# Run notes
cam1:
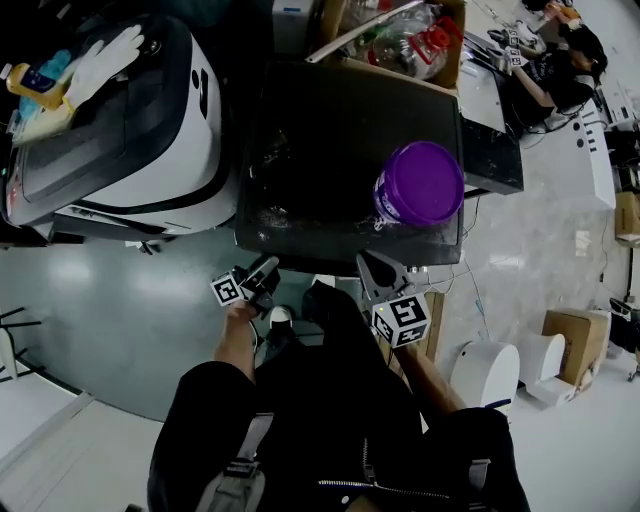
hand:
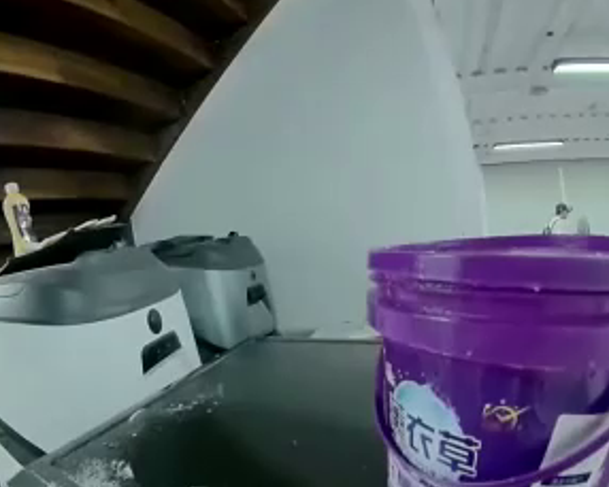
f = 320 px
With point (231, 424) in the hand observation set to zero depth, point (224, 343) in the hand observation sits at 0.772 m.
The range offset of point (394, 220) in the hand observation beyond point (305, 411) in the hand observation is 1.087 m.
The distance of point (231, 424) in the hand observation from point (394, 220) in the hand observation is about 1.236 m.
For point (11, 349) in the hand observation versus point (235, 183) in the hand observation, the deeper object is point (235, 183) in the hand observation.
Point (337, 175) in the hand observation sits 1.458 m from the camera.
